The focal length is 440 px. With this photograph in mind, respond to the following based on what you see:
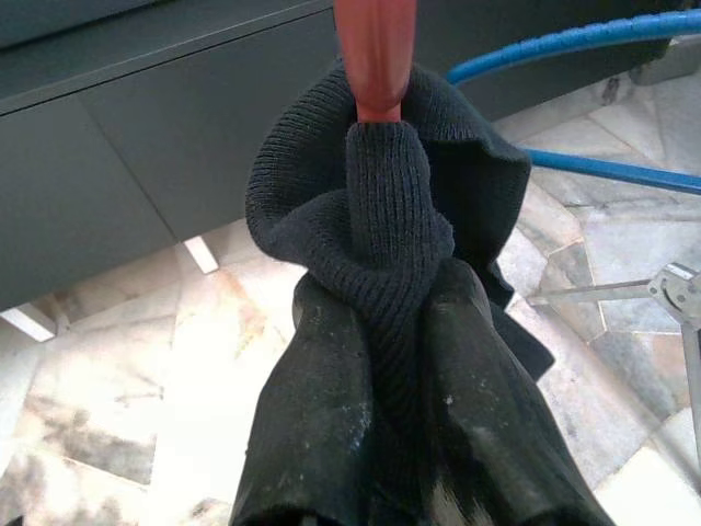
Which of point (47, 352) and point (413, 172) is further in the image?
point (47, 352)

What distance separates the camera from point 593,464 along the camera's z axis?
686 millimetres

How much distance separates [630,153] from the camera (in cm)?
105.0

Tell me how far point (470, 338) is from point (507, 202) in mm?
50

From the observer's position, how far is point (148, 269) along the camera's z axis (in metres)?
1.027

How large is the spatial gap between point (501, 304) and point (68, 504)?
893mm

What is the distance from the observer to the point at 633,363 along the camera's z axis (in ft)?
2.522

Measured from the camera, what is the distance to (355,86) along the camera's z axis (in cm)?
7.0

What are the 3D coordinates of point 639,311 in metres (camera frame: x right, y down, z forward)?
(0.543, 0.085, 0.822)

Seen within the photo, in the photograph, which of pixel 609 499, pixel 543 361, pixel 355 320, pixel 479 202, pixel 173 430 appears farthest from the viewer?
pixel 173 430

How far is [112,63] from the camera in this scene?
20.68 inches

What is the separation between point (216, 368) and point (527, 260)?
26.45 inches

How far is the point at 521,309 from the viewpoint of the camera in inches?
33.75

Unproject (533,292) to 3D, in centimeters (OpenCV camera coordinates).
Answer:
(36.5, 5.1, 87.5)

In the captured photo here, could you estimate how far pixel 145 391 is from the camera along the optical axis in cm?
84.4

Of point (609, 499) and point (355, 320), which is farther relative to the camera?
point (609, 499)

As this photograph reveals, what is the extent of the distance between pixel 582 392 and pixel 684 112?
0.829 m
